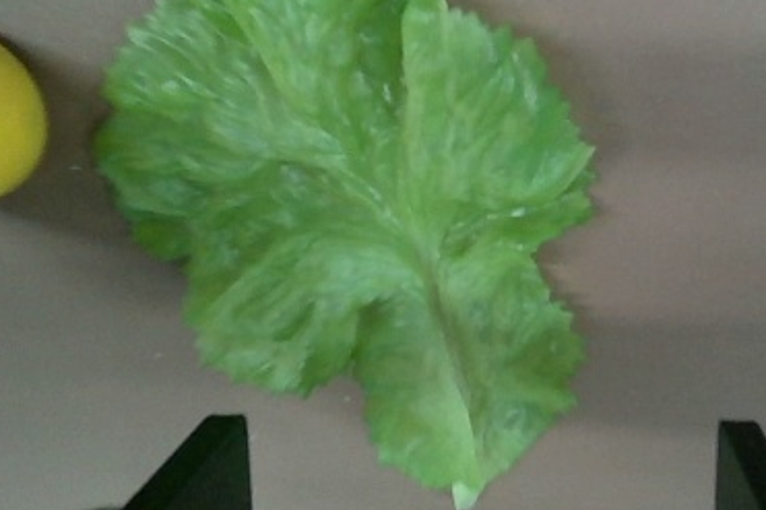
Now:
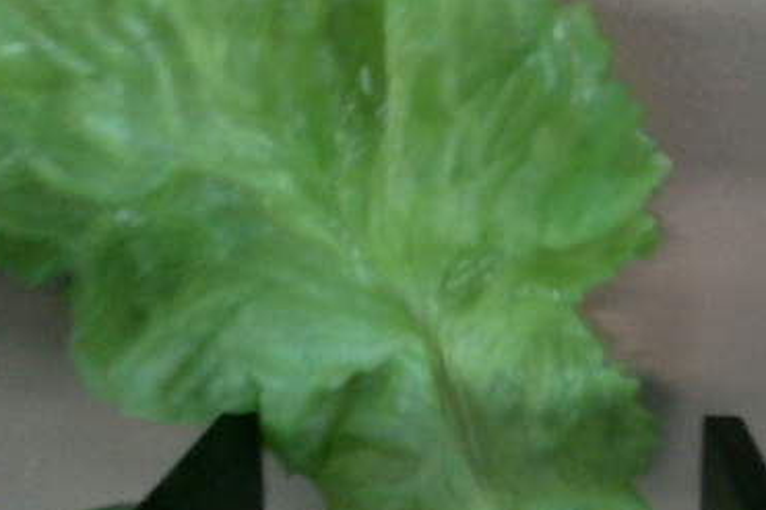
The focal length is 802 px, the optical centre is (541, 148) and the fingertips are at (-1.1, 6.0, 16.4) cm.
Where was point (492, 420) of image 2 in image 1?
[469, 335]
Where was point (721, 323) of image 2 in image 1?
[633, 271]
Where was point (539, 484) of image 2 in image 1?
[500, 382]
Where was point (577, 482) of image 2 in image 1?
[527, 382]
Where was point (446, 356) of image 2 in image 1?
[441, 289]
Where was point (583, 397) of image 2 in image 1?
[534, 322]
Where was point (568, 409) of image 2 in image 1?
[523, 331]
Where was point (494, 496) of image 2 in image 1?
[467, 390]
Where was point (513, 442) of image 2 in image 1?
[483, 352]
